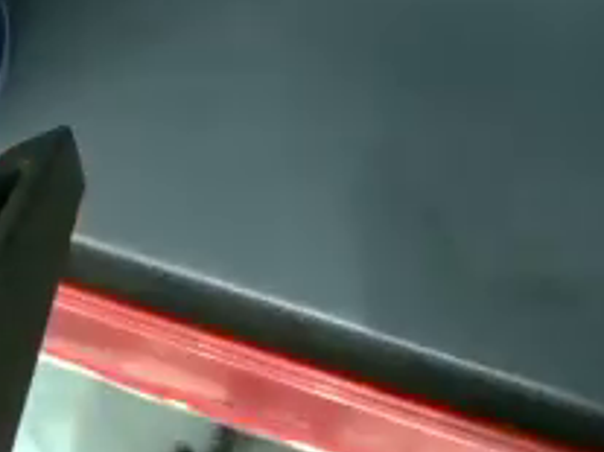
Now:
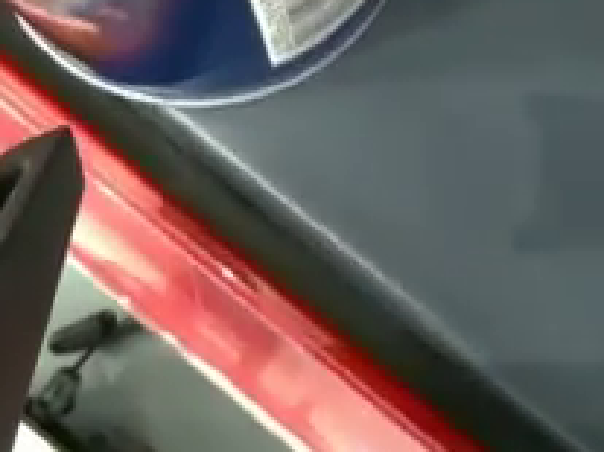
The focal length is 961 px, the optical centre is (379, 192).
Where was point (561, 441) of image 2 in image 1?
[195, 283]
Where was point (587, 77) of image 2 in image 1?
[148, 56]
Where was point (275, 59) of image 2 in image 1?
out of view
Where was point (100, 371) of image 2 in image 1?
out of view
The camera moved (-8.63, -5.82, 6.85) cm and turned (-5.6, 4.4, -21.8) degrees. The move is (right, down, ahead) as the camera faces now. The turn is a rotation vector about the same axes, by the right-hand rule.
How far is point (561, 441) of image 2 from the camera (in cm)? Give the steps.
Same point in image 1: (195, 283)
Lens distortion: small
Corrected for the turn = (195, 283) rotated by (5.6, -4.4, 21.8) degrees = (116, 102)
Parallax in x = 116 − 561 = -445 px
Pixels from centre = 116 − 379 = -263 px
Depth = (focal length × move right − pixels from centre × move ahead) / parallax = (961 × (-8.63) − (-263) × 6.85) / (-445) = (-8293.43 − (-1801.55)) / (-445) = -6491.88 / (-445) = 14.6 cm
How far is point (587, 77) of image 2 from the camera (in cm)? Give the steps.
Same point in image 1: (148, 56)
Lens distortion: small
Corrected for the turn = (148, 56) rotated by (5.6, -4.4, 21.8) degrees = (152, -137)
Parallax in x = 152 − 587 = -435 px
Pixels from centre = 152 − 379 = -227 px
Depth = (focal length × move right − pixels from centre × move ahead) / parallax = (961 × (-8.63) − (-227) × 6.85) / (-435) = (-8293.43 − (-1554.95)) / (-435) = -6738.48 / (-435) = 15.5 cm
